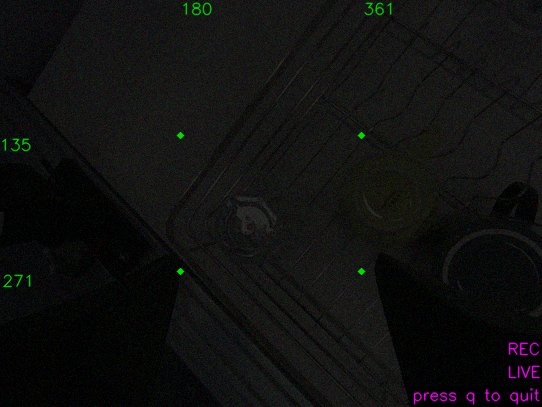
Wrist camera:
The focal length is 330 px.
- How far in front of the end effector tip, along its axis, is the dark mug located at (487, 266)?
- I'd say 3.8 cm.
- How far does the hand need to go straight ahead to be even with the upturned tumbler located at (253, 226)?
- 9.5 cm from the fingertips.
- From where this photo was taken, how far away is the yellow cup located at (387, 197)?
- Depth: 23.9 cm.
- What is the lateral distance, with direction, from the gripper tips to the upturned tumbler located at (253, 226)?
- That's 2.0 cm to the left.
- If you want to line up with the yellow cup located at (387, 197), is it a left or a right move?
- It's right for the yellow cup located at (387, 197).
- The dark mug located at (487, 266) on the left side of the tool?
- No.
